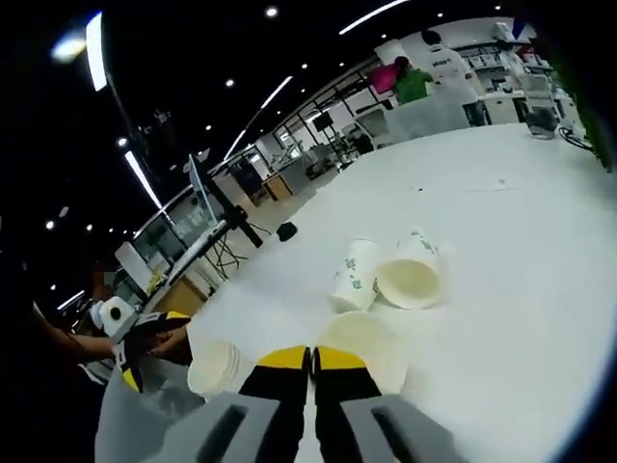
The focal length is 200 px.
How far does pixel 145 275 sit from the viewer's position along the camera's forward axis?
447.8cm

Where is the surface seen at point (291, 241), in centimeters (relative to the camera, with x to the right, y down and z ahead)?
(-5.1, -2.1, 58.8)

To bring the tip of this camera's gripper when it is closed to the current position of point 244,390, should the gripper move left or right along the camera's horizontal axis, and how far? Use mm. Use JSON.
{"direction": "left", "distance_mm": 36}

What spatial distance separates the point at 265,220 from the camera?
4.546m

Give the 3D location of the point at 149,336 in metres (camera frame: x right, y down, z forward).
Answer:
(-0.306, 0.167, 0.274)

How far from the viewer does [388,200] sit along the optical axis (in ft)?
1.510

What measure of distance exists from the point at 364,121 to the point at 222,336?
2003 millimetres

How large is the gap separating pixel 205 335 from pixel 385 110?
1850mm

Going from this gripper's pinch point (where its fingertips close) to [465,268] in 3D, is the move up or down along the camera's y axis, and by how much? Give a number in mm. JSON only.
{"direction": "up", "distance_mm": 31}

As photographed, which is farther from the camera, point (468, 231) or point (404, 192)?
point (404, 192)

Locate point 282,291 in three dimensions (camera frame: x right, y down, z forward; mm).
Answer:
(-52, 85, 398)

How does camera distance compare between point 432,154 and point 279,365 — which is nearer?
point 279,365

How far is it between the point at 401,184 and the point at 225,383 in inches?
22.07

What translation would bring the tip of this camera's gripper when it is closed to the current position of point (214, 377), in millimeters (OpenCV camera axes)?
(-101, 67, 22)

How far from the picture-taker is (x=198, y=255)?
54.7cm

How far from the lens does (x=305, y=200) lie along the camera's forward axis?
403.6cm

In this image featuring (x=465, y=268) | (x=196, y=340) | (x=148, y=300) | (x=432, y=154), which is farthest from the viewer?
(x=148, y=300)

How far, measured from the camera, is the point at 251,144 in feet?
18.739

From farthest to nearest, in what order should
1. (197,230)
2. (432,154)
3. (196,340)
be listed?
(197,230) > (432,154) > (196,340)

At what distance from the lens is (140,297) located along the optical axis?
14.296 ft

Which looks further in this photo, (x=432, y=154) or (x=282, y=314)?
(x=432, y=154)

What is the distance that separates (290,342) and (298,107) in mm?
6404

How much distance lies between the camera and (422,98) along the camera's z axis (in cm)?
65.6

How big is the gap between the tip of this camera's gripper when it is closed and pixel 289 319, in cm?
20.6

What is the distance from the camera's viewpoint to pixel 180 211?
5031 millimetres

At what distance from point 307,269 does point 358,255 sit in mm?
187

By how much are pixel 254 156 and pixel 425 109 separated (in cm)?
581.5
